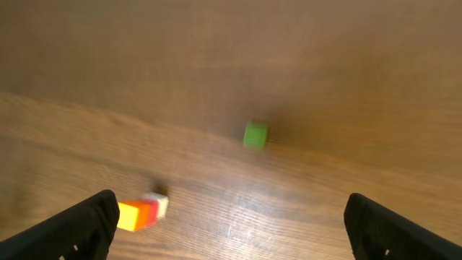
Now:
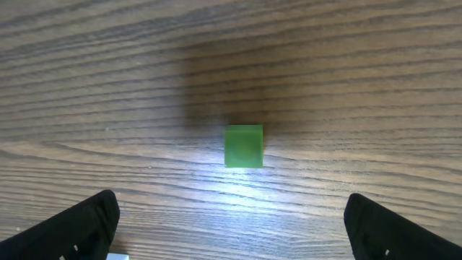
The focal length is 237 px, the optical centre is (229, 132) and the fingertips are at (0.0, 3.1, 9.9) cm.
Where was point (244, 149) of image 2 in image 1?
[255, 134]
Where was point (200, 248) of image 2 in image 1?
[215, 200]
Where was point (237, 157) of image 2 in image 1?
[250, 139]
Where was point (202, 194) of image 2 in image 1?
[224, 164]
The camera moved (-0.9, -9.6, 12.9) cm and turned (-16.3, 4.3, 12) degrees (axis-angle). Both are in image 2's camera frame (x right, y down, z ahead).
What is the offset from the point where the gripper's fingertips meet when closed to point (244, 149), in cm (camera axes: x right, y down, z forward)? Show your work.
Match in image 1: (255, 134)
Lens distortion: small
Without the rotation = (255, 134) rotated by (16.3, -4.3, -12) degrees = (230, 62)
Disparity in y = 62 - 149 = -87 px
Pixels from centre = 62 - 132 = -70 px
Depth = (focal length · move down - pixels from centre · move ahead) / disparity = (237 · (-9.6) - (-70) · 12.9) / (-87) = (-2275.2 - (-903)) / (-87) = -1372.2 / (-87) = 15.8 cm
Right of the camera = (x - centre x) · depth / focal length = (244 - 229) · 15.8 / 237 = 1.0 cm
Down from the camera = (y - centre y) · depth / focal length = (149 - 132) · 15.8 / 237 = 1.1 cm
From the fingertips = (right, down, depth) - fingertips = (1.0, 1.1, 15.8) - (0.0, 3.1, 9.9) = (1.0, -2.0, 5.9) cm
Between the fingers? no
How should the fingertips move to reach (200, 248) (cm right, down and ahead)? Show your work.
Match in image 1: (215, 200)
Lens distortion: small
Without the rotation = (215, 200) rotated by (16.3, -4.3, -12) degrees = (205, 135)
Disparity in y = 135 - 248 = -113 px
Pixels from centre = 135 - 132 = 3 px
Depth = (focal length · move down - pixels from centre · move ahead) / disparity = (237 · (-9.6) - 3 · 12.9) / (-113) = (-2275.2 - 38.7) / (-113) = -2313.9 / (-113) = 20.5 cm
Right of the camera = (x - centre x) · depth / focal length = (200 - 229) · 20.5 / 237 = -2.5 cm
Down from the camera = (y - centre y) · depth / focal length = (248 - 132) · 20.5 / 237 = 10.0 cm
From the fingertips = (right, down, depth) - fingertips = (-2.5, 10.0, 20.5) - (0.0, 3.1, 9.9) = (-2.5, 6.9, 10.6) cm
Between the fingers? no
